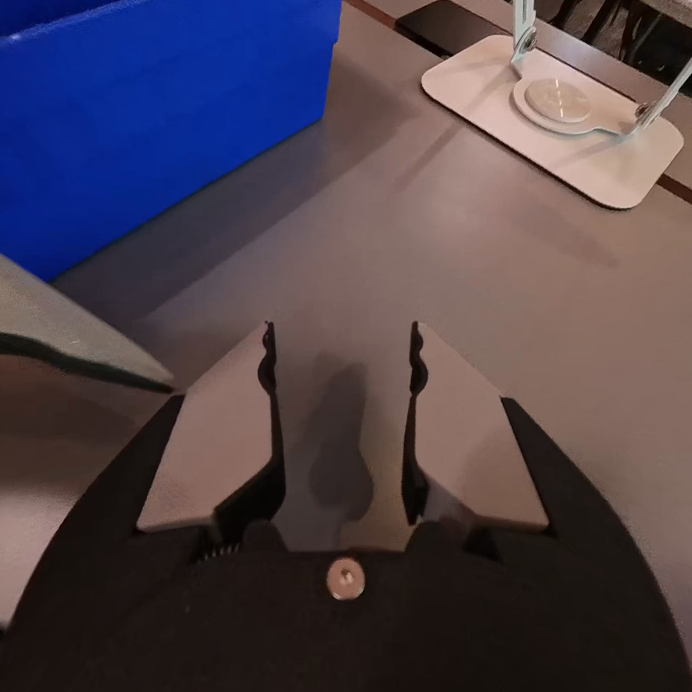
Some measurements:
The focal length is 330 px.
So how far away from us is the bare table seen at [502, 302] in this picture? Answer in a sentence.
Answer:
The camera is separated from the bare table seen at [502, 302] by 22.1 cm.
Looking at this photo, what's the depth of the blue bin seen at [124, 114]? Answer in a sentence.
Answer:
In camera coordinates, the blue bin seen at [124, 114] has a depth of 16.0 cm.
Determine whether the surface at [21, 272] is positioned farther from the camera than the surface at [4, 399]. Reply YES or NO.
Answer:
NO
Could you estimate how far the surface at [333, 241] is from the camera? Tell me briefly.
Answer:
The scene depth at the surface at [333, 241] is 22.8 cm.
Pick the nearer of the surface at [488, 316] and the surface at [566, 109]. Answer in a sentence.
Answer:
Of the surface at [488, 316] and the surface at [566, 109], the camera is closer to the surface at [488, 316].
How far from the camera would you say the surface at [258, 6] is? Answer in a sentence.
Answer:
The estimated depth of the surface at [258, 6] from the camera is 17.9 cm.
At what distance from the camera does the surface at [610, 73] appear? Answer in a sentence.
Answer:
From the viewpoint of this photo, the surface at [610, 73] is 36.9 cm away.
